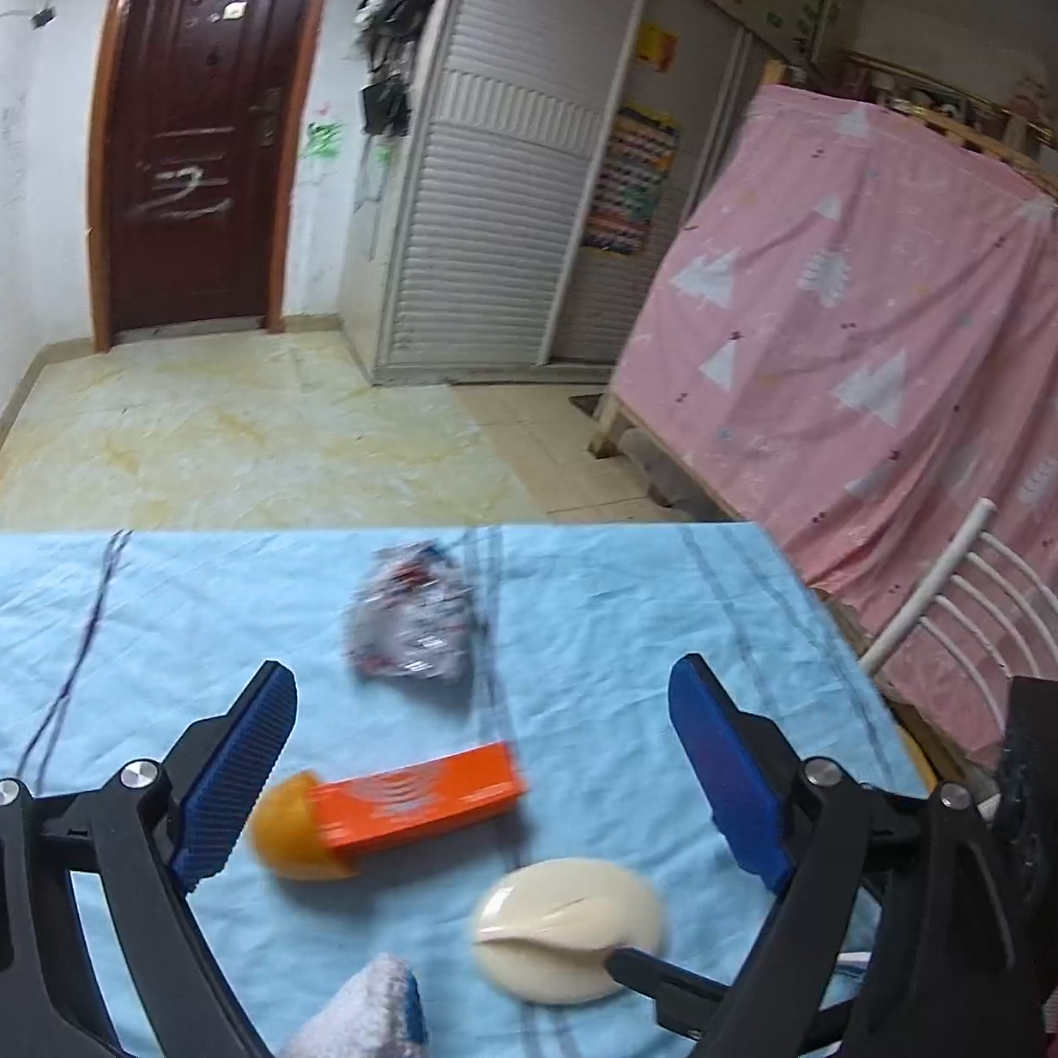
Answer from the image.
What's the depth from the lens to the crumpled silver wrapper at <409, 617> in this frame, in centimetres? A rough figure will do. 23
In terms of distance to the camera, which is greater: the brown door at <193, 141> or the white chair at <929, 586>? brown door
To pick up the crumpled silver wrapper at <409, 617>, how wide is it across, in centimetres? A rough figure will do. 6
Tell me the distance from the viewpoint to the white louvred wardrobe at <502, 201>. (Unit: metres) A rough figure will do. 1.65
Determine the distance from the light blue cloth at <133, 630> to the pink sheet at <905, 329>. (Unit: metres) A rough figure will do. 1.55
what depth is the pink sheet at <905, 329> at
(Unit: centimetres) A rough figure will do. 94
